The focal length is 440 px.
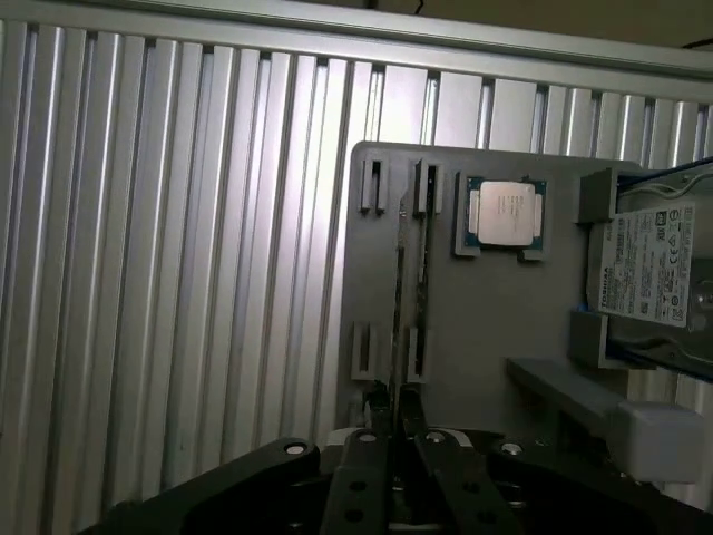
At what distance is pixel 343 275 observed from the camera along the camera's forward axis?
0.980 feet

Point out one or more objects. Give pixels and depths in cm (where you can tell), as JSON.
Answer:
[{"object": "ram", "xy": [398, 290]}, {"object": "square silver processor chip", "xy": [505, 212], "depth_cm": 28.7}, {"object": "hard drive", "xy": [657, 268], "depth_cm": 22.8}, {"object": "grey holder", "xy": [490, 323], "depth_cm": 30.1}]

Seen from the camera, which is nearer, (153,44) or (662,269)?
(662,269)

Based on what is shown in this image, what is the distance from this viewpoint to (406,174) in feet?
0.98

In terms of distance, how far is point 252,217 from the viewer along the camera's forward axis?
308 mm

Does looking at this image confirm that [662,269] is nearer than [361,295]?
Yes

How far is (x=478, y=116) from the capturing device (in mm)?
311

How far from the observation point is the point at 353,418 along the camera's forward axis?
29.9 centimetres

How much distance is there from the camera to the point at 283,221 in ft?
1.01

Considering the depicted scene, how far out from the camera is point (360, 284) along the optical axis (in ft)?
0.98

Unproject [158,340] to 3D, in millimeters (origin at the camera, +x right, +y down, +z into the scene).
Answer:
(-137, 47, 305)

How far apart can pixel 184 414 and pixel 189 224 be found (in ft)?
0.44

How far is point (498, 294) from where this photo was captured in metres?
0.30

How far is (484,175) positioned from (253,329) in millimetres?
192

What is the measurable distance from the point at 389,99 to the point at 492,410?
0.23 meters

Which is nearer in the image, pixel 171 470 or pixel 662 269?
pixel 662 269

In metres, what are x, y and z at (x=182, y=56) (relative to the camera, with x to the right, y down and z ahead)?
(-0.122, -0.152, 0.306)

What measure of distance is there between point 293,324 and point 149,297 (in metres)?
0.10
